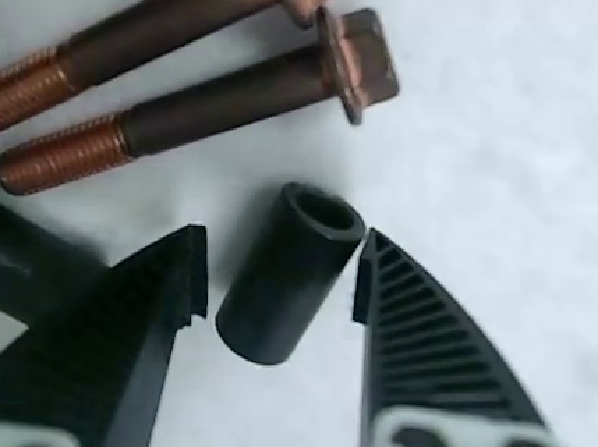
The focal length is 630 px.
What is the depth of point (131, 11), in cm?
9.6
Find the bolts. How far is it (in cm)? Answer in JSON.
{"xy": [140, 32], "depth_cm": 9.6}
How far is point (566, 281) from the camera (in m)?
0.13
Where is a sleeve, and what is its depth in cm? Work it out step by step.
Location: (286, 270)
Opposite edges: (245, 358), (333, 195)
Size in the image = √((333 − 245)² + (358 − 195)²) = 185 px
Actual size ≈ 3.6 cm
Depth = focal length × actual size ÷ size in the image = 630 × 3.6 ÷ 185 = 12.3 cm
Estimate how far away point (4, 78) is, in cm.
10.5
